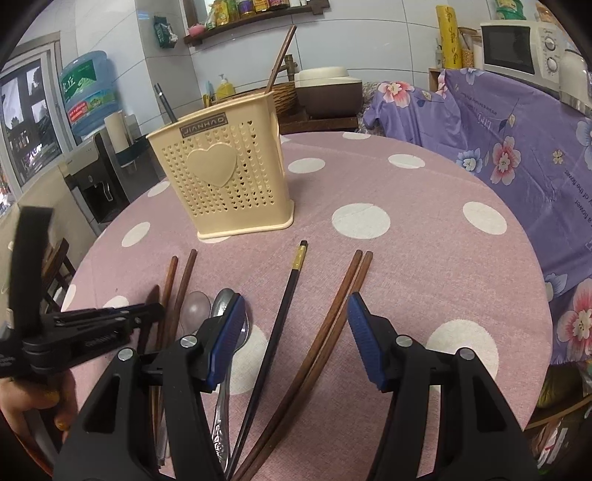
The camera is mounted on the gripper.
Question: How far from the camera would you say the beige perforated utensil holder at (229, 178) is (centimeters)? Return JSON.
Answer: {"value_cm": 22.8}

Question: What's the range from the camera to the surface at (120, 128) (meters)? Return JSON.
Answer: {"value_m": 0.603}

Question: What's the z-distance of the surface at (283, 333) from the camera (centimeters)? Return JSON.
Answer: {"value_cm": 17.1}

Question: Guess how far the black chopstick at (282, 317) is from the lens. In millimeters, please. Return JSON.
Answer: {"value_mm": 181}

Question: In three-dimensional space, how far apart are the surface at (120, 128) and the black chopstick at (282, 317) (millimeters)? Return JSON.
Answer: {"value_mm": 928}

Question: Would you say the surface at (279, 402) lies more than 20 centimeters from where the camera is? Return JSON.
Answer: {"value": false}

